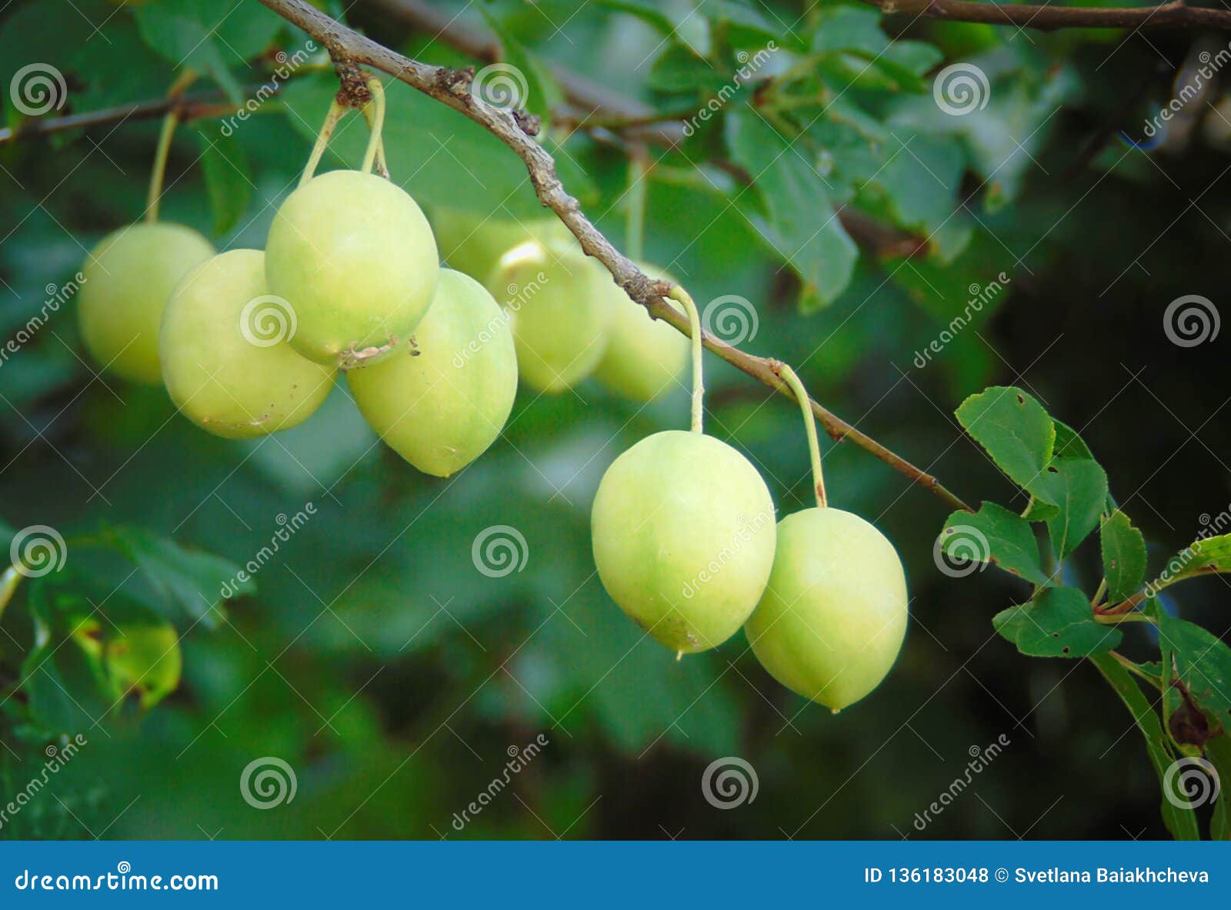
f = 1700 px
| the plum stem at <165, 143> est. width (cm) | 0.2 |
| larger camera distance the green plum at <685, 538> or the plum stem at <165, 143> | plum stem |
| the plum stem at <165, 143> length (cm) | 2.7 |
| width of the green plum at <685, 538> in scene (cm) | 3.0 |
